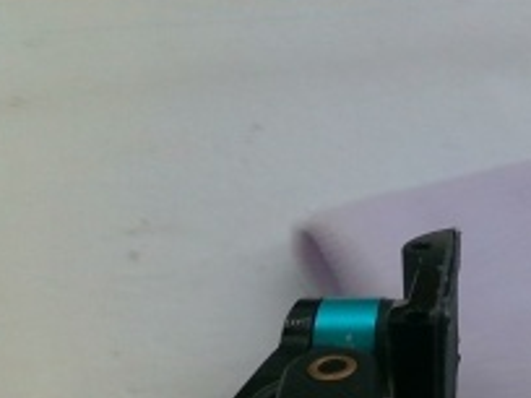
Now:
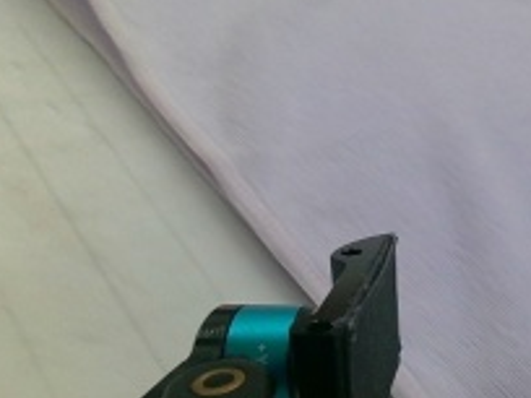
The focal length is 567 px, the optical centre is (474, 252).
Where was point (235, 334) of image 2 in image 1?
on the gripper
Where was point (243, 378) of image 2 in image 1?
on the gripper
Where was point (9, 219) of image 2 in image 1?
out of view
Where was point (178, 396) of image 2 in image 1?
on the gripper
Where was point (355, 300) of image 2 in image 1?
on the gripper
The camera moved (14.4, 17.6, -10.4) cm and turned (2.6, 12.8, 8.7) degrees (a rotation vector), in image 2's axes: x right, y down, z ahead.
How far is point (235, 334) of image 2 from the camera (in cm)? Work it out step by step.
Same point in image 1: it moves with the camera, so can't triangulate
Estimated depth: about 7.5 cm
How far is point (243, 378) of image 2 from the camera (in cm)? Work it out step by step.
Same point in image 1: it moves with the camera, so can't triangulate
Estimated depth: about 6.7 cm
